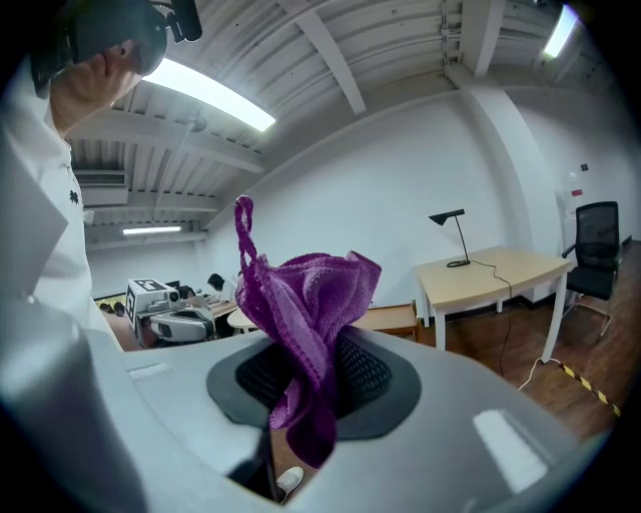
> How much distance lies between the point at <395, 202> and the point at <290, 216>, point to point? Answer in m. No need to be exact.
1.4 m.
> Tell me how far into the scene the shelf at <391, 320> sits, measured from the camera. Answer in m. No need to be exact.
0.7 m.
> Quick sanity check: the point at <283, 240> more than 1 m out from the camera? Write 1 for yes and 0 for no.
1
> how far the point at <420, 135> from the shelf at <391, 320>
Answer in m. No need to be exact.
1.8 m.
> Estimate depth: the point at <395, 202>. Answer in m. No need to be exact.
1.5 m.
